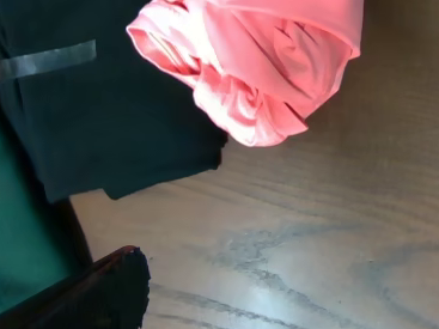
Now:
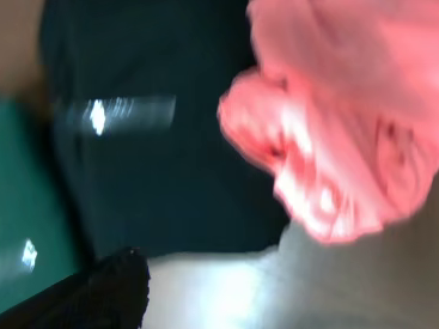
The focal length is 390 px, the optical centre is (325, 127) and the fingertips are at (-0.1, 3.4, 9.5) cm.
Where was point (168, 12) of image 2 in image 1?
out of view
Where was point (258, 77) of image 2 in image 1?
[158, 0]
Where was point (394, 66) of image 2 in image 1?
out of view
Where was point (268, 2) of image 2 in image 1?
out of view
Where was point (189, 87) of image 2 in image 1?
[105, 30]
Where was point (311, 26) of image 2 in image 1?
out of view
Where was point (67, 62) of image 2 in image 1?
[0, 25]
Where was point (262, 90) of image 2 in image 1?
[163, 11]
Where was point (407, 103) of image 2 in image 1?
[293, 1]
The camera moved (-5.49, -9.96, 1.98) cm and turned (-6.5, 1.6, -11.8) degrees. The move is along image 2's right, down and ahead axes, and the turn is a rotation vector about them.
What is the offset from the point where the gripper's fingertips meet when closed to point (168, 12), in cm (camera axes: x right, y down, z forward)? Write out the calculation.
Match in image 1: out of view, so can't triangulate
Estimated depth ≈ 21.3 cm
Right of the camera = (x − centre x) × depth ÷ focal length = (168 − 325) × 21.3 ÷ 390 = -8.6 cm
Down from the camera = (y − centre y) × depth ÷ focal length = (12 − 127) × 21.3 ÷ 390 = -6.3 cm
Offset = (right, down, depth) − fingertips = (-8.6, -6.3, 21.3) − (-0.1, 3.4, 9.5) = (-8.5, -9.7, 11.8) cm
Is that point where the fingertips would close? no
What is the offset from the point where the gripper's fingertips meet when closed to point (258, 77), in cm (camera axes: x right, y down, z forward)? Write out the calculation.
Match in image 1: (158, 0)
Lens distortion: small
With the camera's turn undone = (158, 0) rotated by (6.5, -1.6, 11.8) degrees = (172, -88)
Parallax in y = -88 − 77 = -165 px
Pixels from centre = -88 − 127 = -215 px
Depth = (focal length × move down − pixels from centre × move ahead) ÷ parallax = (390 × (-9.96) − (-215) × 1.98) ÷ (-165) = (-3884.4 − (-425.7)) ÷ (-165) = -3458.7 ÷ (-165) = 21.0 cm
Right of the camera = (x − centre x) × depth ÷ focal length = (258 − 325) × 21.0 ÷ 390 = -3.6 cm
Down from the camera = (y − centre y) × depth ÷ focal length = (77 − 127) × 21.0 ÷ 390 = -2.7 cm
Offset = (right, down, depth) − fingertips = (-3.6, -2.7, 21.0) − (-0.1, 3.4, 9.5) = (-3.5, -6.1, 11.5) cm
Is that point where the fingertips would close? no
